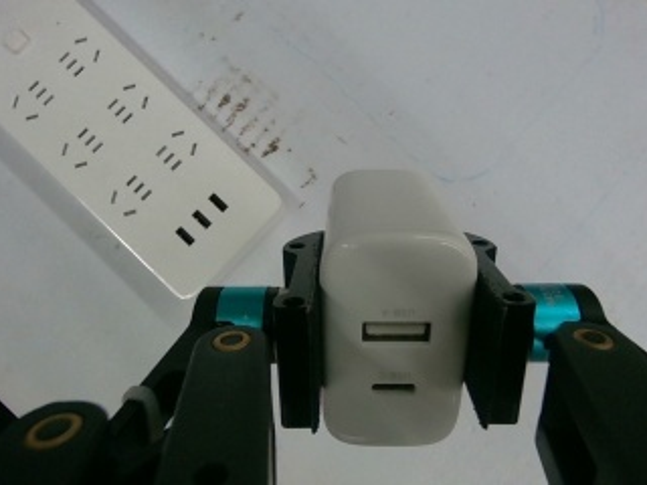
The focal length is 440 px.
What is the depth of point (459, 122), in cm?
30.2
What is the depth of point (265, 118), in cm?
29.8
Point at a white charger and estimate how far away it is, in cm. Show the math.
Position in the image: (397, 277)
Edges: (324, 308), (470, 308)
Apparent size = 470 - 324 = 146 px
True size ~ 2.9 cm
Depth = focal length * true size / apparent size = 440 * 2.9 / 146 = 8.7 cm
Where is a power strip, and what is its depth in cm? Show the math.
Position in the image: (37, 61)
Edges: (61, 183), (159, 82)
Apparent size = sqrt((159 - 61)**2 + (183 - 82)**2) = 141 px
True size ~ 8.5 cm
Depth = focal length * true size / apparent size = 440 * 8.5 / 141 = 26.5 cm
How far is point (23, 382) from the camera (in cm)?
28.1
